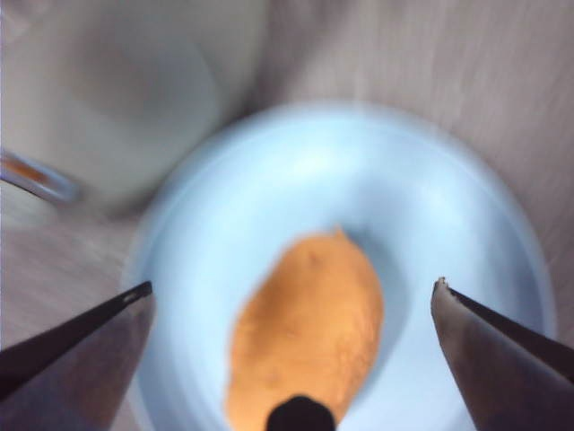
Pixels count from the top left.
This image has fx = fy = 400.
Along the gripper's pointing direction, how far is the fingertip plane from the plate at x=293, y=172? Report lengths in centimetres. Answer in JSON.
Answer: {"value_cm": 10.4}
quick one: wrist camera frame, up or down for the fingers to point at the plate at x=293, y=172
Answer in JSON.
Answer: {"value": "up"}
